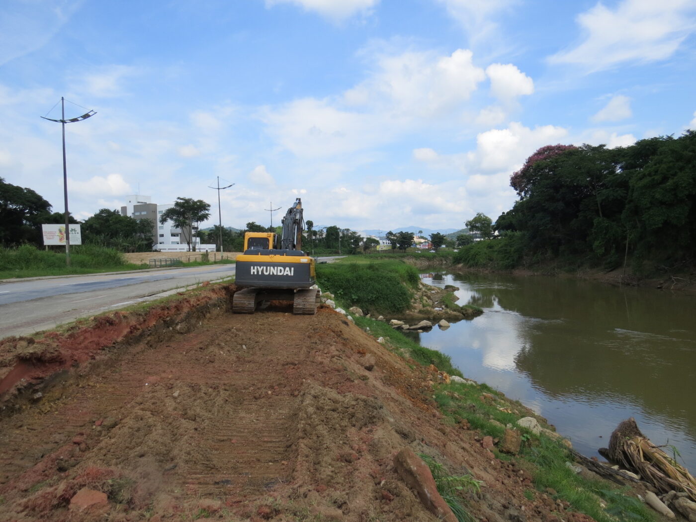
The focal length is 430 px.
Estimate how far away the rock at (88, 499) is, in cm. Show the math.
Edge pixels: (68, 506), (107, 496)
Physical span ≈ 24.5 cm
Apparent span = √((107 - 68)² + (506 - 496)²) = 40 px
Distance from the camera = focal length · physical span / apparent span = 430 · 24.5 / 40 = 263.4 cm
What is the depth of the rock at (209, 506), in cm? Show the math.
Edge pixels: (198, 503), (220, 508)
Physical span ≈ 14.6 cm
Apparent span = √((220 - 198)² + (508 - 503)²) = 23 px
Distance from the camera = focal length · physical span / apparent span = 430 · 14.6 / 23 = 273.0 cm
